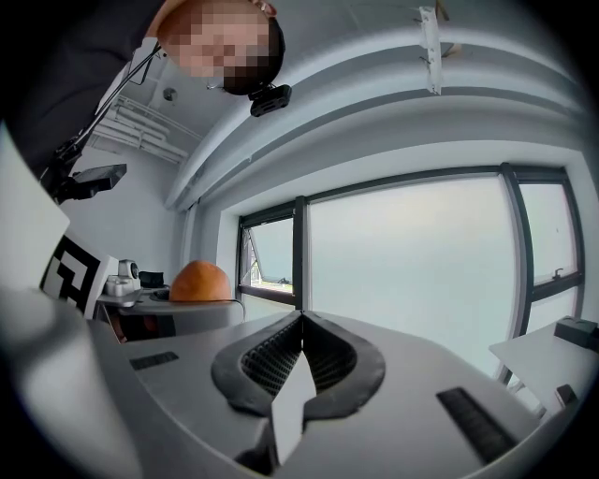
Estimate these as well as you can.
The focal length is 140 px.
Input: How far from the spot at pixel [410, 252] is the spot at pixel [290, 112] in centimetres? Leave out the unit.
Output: 107.5
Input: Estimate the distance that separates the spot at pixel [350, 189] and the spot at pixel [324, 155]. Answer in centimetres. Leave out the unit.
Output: 31.8
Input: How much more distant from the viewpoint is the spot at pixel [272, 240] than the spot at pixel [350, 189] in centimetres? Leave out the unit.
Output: 52.8
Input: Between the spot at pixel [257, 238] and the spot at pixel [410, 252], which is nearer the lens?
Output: spot at pixel [410, 252]
